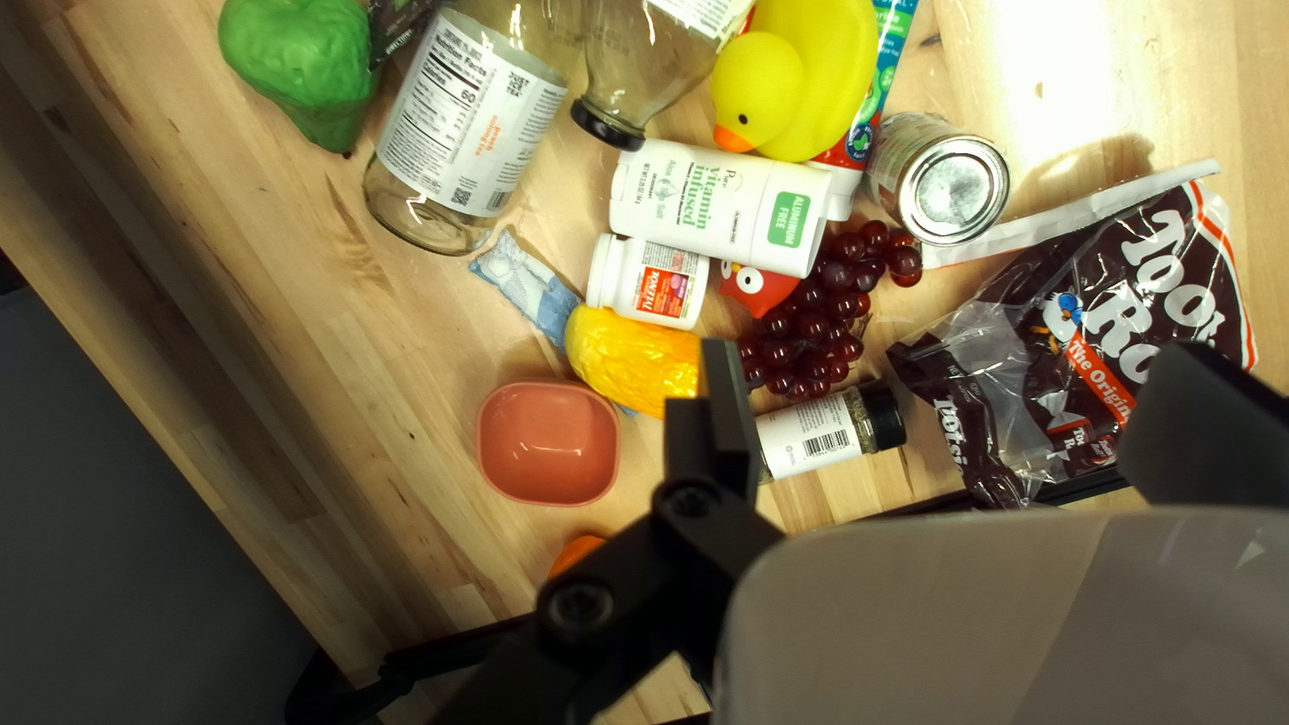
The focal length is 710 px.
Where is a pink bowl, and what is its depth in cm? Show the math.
Location: (548, 439)
Edges: (476, 437), (619, 448)
Span in the image = sqrt((619 - 476)^2 + (448 - 437)^2) = 143 px
Real span ≈ 9.5 cm
Distance from the camera = focal length * real span / span in the image = 710 * 9.5 / 143 = 47.2 cm
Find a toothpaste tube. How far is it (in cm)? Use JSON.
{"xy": [843, 160], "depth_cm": 37.7}
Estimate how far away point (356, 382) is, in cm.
49.0
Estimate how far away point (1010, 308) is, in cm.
41.2
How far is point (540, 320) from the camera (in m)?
0.447
